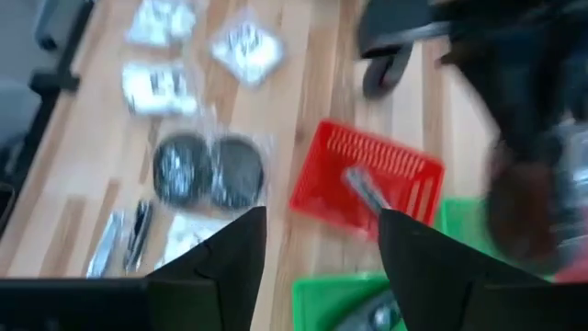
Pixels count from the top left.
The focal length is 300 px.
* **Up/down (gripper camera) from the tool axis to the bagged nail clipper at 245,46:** Up.
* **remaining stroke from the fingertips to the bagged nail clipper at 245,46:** 0.353 m.
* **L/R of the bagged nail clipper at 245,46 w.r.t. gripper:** Left.
